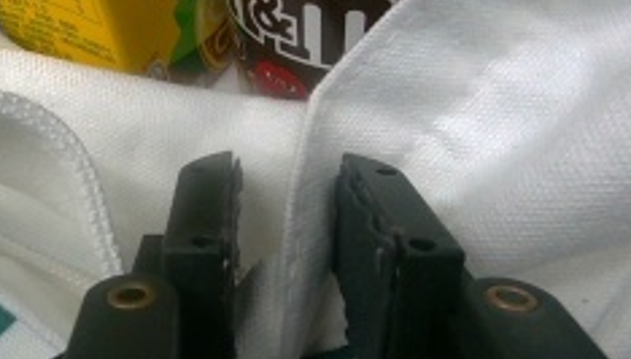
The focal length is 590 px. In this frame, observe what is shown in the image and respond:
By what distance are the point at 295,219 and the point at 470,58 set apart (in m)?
0.03

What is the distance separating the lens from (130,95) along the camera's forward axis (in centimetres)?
10.2

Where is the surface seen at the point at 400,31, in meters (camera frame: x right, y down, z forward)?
(0.011, -0.021, 0.084)

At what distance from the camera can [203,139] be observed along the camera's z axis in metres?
0.10

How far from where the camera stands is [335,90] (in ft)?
0.29

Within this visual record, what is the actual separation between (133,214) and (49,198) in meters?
0.01

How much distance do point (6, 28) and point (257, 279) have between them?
3.70 inches

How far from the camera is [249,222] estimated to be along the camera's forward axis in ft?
0.32

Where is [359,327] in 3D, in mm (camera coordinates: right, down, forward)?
(6, 21, 84)

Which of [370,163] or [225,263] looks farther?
[370,163]

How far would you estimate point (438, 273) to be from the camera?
0.234ft

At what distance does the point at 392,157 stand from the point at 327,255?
0.02m

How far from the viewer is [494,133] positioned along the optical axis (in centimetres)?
9.3

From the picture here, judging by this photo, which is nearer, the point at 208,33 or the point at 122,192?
the point at 122,192

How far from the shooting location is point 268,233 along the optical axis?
3.88 inches

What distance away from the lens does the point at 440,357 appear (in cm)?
7.6

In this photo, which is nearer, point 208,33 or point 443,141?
point 443,141

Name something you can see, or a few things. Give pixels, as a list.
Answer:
- fabric [532,101]
